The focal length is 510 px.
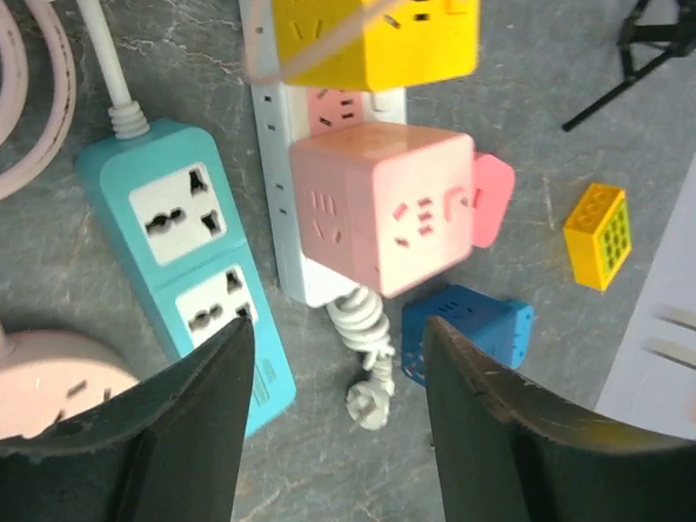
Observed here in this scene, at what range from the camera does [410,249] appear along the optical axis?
21.7 centimetres

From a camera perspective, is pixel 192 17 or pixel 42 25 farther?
pixel 192 17

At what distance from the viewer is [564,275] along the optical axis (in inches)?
21.35

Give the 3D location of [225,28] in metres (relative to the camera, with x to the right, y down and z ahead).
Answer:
(-0.055, -0.104, 0.227)

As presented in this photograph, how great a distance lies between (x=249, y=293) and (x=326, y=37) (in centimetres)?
11.7

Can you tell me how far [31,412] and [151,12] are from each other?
164mm

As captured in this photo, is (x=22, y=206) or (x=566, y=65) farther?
(x=566, y=65)

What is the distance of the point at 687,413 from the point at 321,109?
0.737m

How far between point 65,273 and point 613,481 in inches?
8.62

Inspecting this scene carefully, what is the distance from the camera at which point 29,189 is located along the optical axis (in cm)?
19.4

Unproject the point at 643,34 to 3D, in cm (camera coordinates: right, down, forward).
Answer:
(25.8, -19.7, 44.4)

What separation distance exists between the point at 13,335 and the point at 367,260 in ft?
0.481

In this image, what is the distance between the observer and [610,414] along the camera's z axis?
0.770 meters

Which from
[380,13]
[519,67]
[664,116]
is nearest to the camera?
[380,13]

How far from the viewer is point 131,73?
0.679ft

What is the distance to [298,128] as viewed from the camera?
9.16 inches

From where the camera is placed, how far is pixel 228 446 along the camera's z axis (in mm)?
115

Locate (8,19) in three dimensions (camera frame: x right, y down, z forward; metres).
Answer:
(-0.111, -0.079, 0.165)

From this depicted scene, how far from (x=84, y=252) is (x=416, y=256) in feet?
0.466

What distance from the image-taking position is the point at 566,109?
0.444 metres

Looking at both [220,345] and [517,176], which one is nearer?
[220,345]

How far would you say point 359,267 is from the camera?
220mm

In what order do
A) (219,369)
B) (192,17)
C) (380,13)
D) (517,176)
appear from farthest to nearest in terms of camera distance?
(517,176), (192,17), (380,13), (219,369)
